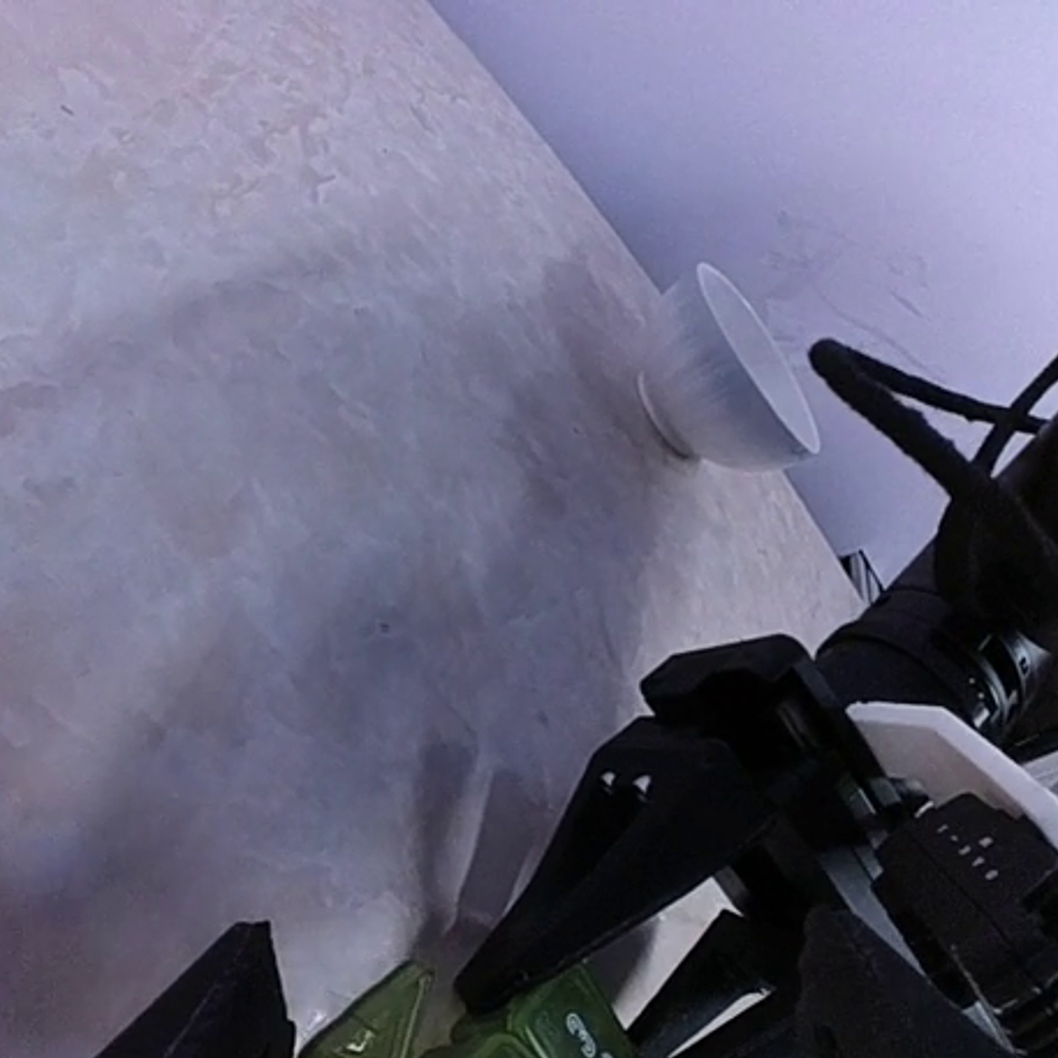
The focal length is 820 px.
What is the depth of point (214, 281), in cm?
21.1
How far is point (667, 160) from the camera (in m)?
0.591
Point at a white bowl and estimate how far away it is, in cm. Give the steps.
Pixel: (723, 394)
Edge pixels: (662, 303), (769, 468)
Apparent size = √((769 - 662)² + (468 - 303)²) = 197 px
Actual size ≈ 10.0 cm
Distance from the camera = focal length × actual size / apparent size = 820 × 10.0 / 197 = 41.6 cm
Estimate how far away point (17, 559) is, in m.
0.134
